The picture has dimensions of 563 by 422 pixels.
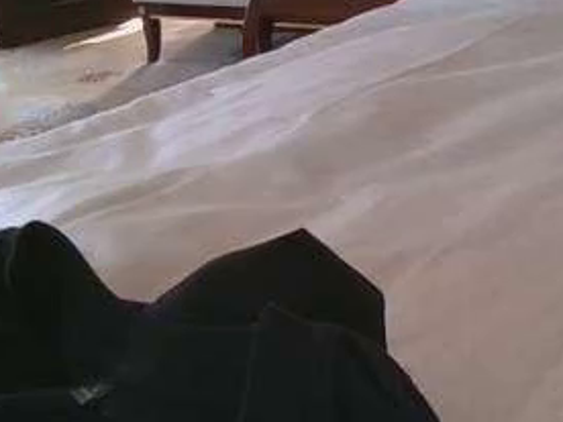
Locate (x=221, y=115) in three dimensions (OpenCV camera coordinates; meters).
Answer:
(-0.050, -0.082, 0.730)

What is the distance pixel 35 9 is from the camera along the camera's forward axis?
4.707 metres

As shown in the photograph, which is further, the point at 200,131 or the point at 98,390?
the point at 200,131

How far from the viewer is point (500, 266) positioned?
40.5 centimetres

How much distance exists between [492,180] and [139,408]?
1.058 ft

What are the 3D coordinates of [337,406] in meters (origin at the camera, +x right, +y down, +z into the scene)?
(0.016, 0.055, 0.222)

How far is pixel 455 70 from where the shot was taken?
73.5 centimetres

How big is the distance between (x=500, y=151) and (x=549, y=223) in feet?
0.405

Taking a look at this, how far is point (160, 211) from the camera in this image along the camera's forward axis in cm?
52.3

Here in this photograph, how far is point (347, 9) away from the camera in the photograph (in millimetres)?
1550

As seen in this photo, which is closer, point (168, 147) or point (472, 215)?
point (472, 215)

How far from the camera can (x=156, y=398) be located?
256mm

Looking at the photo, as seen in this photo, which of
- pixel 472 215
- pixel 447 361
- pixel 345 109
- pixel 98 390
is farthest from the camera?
pixel 345 109

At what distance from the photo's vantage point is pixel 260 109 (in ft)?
2.363

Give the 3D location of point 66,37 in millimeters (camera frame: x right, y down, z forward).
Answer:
(-1151, -932, 4706)

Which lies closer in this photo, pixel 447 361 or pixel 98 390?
pixel 98 390

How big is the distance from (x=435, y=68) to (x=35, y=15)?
431.6cm

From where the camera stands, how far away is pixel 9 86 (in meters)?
3.863

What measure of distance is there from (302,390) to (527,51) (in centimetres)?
62.3

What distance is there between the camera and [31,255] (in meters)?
0.355

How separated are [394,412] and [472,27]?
72.7cm

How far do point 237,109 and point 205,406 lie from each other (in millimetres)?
518

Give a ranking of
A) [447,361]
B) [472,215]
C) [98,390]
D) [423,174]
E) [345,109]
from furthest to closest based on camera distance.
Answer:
[345,109] > [423,174] > [472,215] > [447,361] > [98,390]
